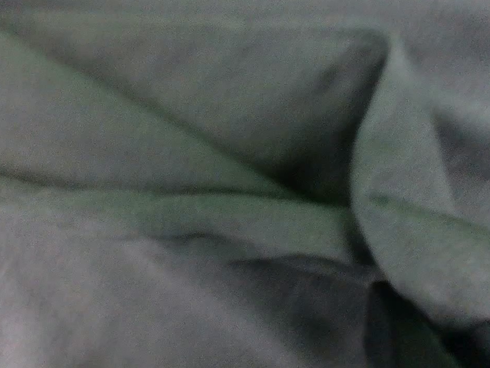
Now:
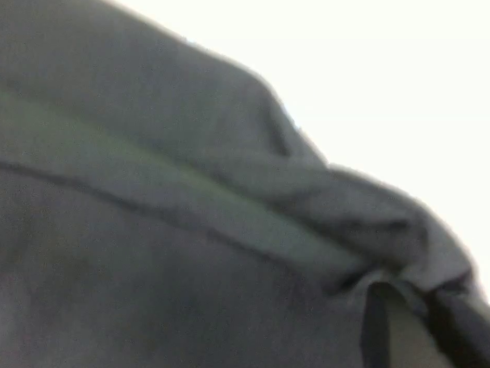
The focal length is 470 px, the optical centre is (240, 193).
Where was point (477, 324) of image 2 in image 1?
on the gripper
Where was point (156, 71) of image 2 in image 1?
out of view
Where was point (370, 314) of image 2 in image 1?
on the gripper
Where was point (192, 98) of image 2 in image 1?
out of view
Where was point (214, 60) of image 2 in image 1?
out of view
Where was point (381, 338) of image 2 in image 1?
on the gripper
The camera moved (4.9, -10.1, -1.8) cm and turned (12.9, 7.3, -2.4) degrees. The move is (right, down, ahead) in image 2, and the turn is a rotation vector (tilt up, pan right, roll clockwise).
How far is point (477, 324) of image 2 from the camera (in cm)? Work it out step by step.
Match in image 1: it moves with the camera, so can't triangulate
Depth ≈ 9.1 cm
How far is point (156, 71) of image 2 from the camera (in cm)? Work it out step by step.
Match in image 1: out of view, so can't triangulate
Depth ≈ 17.4 cm
